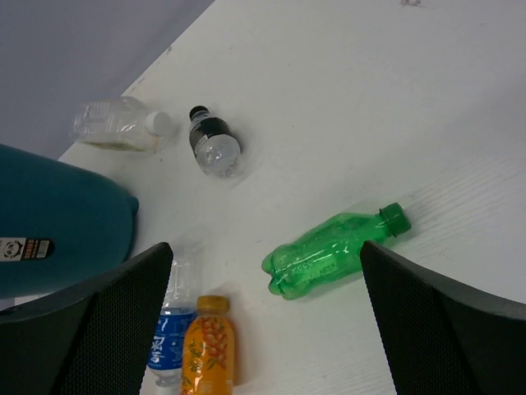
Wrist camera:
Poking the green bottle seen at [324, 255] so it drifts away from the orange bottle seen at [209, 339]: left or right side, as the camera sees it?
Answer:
left
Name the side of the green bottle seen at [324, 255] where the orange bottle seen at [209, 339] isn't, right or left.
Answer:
right
